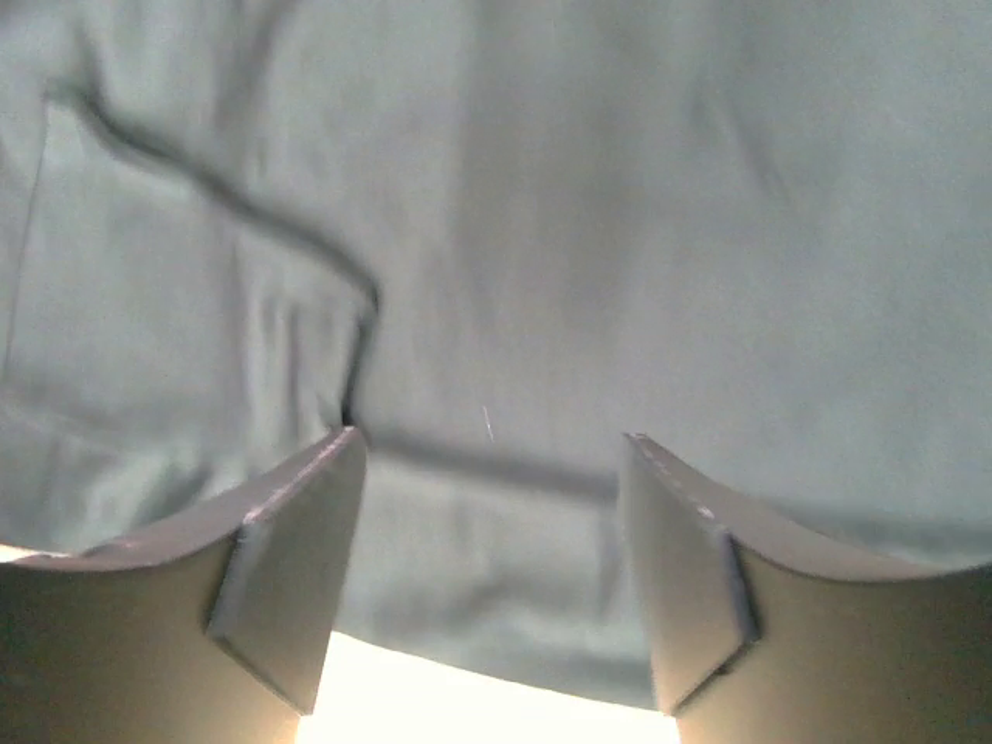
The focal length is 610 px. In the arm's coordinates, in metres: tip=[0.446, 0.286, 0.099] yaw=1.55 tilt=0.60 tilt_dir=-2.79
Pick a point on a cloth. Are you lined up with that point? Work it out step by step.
Cloth: at (620, 233)
Where the gripper would land, going straight down: (541, 357)
Offset right in the picture ≈ 0.025 m
Offset up in the picture ≈ 0.045 m
Picture right, in the arm's axes = (cos(yaw), sin(yaw)) = (cos(1.55), sin(1.55)) = (0.021, 1.000)
Picture up, in the arm's axes = (-sin(yaw), cos(yaw)) = (-1.000, 0.021)
Move = offset right × picture right + offset up × picture up = 0.025 × (0.021, 1.000) + 0.045 × (-1.000, 0.021) = (-0.044, 0.026) m
New position = tip + move = (0.446, 0.286) + (-0.044, 0.026) = (0.402, 0.312) m
Distance to move = √((-0.044)² + 0.026²) = 0.051 m
Lined up (within 0.02 m)? 0.051 ≥ 0.02, so no
